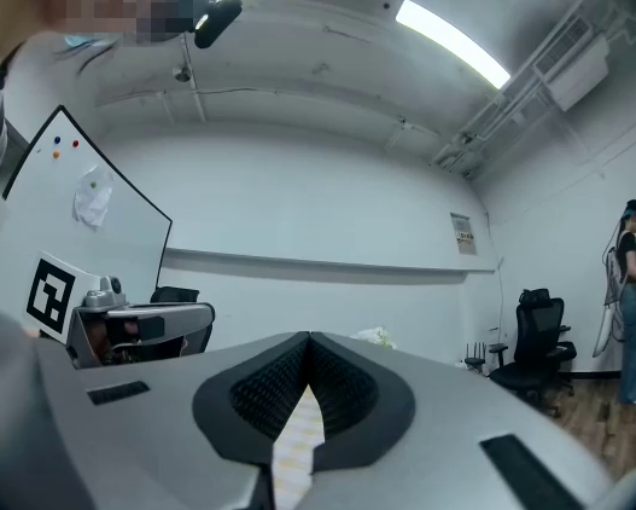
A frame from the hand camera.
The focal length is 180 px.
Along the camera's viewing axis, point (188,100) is 1.38 m out.
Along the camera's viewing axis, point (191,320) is 0.15 m out.
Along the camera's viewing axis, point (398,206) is 1.85 m out.
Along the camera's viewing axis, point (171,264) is 1.34 m out.
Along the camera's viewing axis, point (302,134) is 1.86 m out.
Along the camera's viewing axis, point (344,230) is 1.62 m out.
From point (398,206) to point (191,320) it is 2.06 m.
